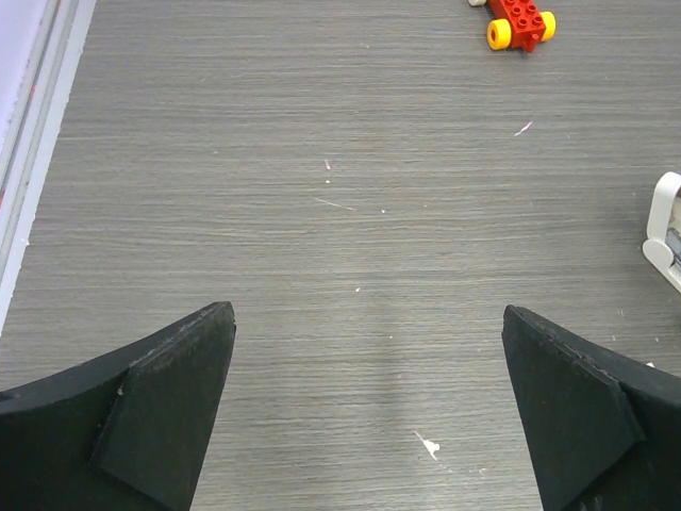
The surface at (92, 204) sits 401mm from the camera.
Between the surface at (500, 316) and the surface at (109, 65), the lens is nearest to the surface at (500, 316).
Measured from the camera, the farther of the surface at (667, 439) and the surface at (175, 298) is the surface at (175, 298).
